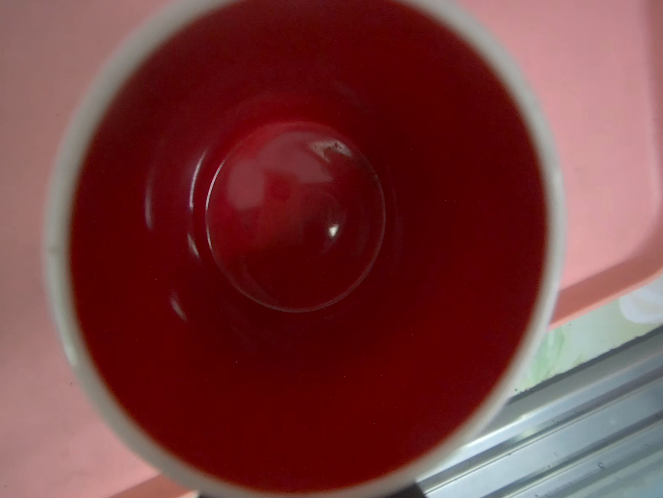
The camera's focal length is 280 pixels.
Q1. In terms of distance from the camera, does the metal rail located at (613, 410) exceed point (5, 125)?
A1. Yes

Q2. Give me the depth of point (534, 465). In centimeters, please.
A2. 18.4 centimeters

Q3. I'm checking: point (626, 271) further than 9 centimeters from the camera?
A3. Yes

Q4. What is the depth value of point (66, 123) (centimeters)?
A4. 10.0 centimeters

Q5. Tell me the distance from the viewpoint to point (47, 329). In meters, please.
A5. 0.112 meters

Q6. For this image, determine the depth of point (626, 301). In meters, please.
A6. 0.171 meters

